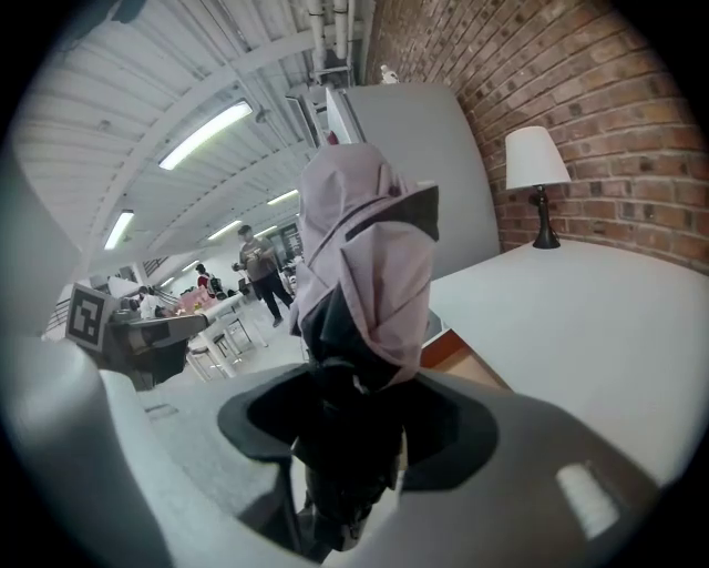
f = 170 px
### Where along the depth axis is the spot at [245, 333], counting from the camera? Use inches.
Roughly 95.5 in from the viewpoint.

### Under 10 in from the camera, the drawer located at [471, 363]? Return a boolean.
False

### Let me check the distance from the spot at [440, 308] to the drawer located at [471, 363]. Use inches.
About 9.8 in, straight-line.

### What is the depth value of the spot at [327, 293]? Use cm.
Its depth is about 6.9 cm.

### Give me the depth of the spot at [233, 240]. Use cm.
357.2 cm.

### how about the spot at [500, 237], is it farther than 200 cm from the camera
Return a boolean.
False

